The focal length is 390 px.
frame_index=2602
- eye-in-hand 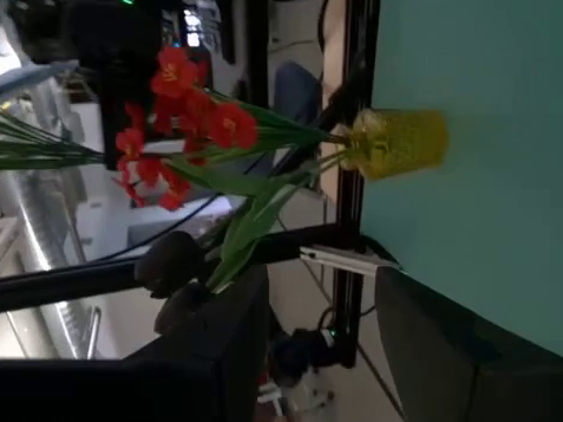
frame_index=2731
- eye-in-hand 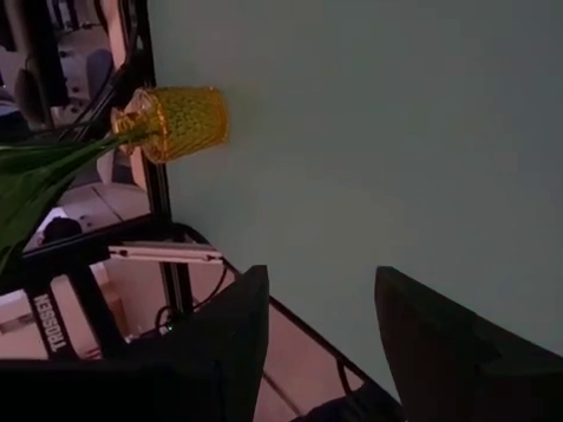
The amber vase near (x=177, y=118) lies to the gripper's left.
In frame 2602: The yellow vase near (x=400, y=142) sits 11 inches from the gripper's fingertips.
